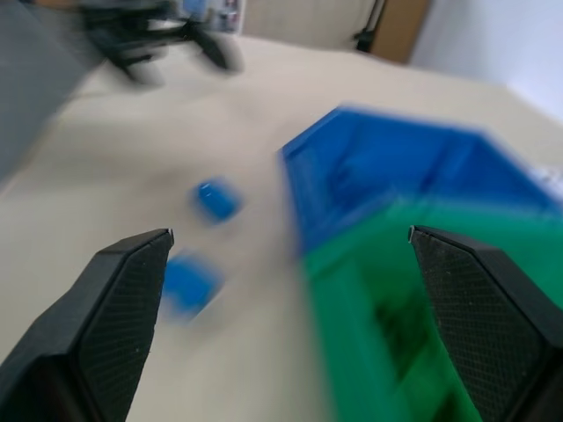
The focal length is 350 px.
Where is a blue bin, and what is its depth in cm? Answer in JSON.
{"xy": [358, 158], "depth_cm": 29.2}
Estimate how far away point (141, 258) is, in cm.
7.9
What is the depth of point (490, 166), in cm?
28.1
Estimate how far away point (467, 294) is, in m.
0.074
